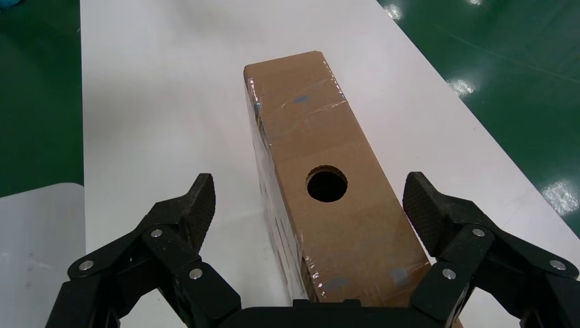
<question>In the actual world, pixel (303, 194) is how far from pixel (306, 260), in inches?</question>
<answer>Approx. 1.2 inches.</answer>
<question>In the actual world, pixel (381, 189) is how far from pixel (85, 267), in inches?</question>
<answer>Approx. 4.7 inches.</answer>
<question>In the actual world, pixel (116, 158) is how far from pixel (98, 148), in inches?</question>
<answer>Approx. 1.4 inches.</answer>
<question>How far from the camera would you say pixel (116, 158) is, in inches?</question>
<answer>Approx. 16.3 inches.</answer>
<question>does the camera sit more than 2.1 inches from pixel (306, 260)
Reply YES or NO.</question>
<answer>YES.</answer>
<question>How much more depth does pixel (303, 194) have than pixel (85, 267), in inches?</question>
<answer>Approx. 2.3 inches.</answer>
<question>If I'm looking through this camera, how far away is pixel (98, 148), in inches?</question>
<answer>Approx. 16.7 inches.</answer>
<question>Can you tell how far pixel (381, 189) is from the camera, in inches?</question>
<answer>Approx. 5.7 inches.</answer>
